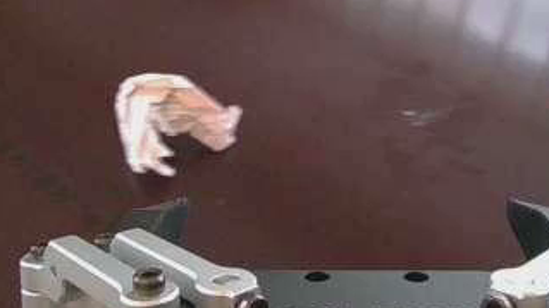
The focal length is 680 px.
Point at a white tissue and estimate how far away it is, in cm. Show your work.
Location: (155, 104)
Opposite edges: (117, 125), (236, 125)
Span in pixels = 236 − 117 = 119 px
Real span ≈ 5.3 cm
Distance from the camera = focal length × real span ÷ span in pixels = 680 × 5.3 ÷ 119 = 30.3 cm
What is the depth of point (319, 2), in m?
0.426
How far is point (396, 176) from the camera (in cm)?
31.2
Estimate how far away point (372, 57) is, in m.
0.385
